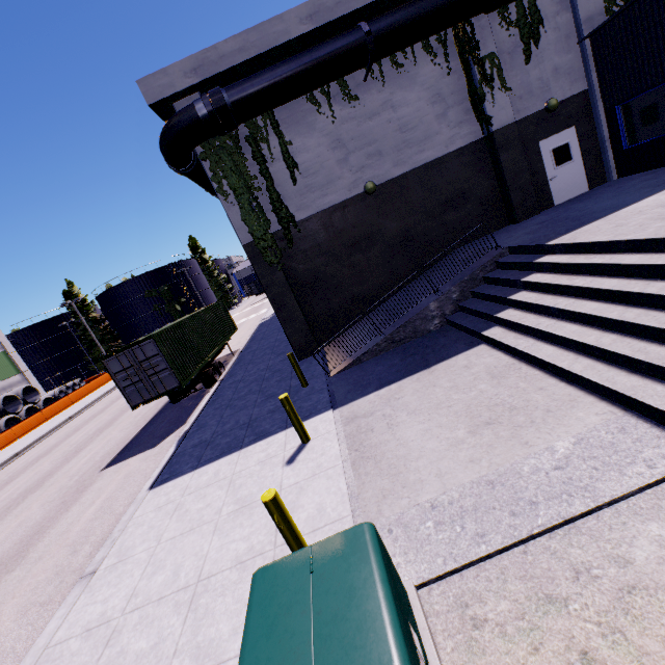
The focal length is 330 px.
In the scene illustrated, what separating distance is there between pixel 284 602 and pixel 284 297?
1068cm

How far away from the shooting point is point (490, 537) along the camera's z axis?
12.4ft

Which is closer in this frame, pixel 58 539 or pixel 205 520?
pixel 205 520

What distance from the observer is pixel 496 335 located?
7.81 meters

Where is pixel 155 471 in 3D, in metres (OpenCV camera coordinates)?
(-4.92, 3.86, 9.24)

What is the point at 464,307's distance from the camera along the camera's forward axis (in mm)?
9820

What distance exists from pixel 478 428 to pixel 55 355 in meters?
72.8

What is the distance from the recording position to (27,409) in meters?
31.4

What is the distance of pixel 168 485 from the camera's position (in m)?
8.15

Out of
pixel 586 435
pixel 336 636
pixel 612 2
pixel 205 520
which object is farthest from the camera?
pixel 612 2

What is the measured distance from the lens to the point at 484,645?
9.87ft

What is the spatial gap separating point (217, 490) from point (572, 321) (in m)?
7.92

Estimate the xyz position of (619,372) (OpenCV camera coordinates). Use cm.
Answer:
(430, 60, 498)

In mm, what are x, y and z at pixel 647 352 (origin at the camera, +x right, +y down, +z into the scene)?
(4516, 290, 4762)

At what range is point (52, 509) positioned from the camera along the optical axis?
10.6m

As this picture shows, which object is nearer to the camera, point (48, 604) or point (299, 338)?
point (48, 604)

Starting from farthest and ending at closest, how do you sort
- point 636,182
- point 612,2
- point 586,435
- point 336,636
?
point 612,2, point 636,182, point 586,435, point 336,636

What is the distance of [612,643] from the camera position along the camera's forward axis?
269cm

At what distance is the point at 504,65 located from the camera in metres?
11.9

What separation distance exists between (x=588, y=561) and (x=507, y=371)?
3841 mm

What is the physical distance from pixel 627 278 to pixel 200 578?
28.6 ft

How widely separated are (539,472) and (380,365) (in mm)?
5584

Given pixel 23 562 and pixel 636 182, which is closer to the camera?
pixel 23 562
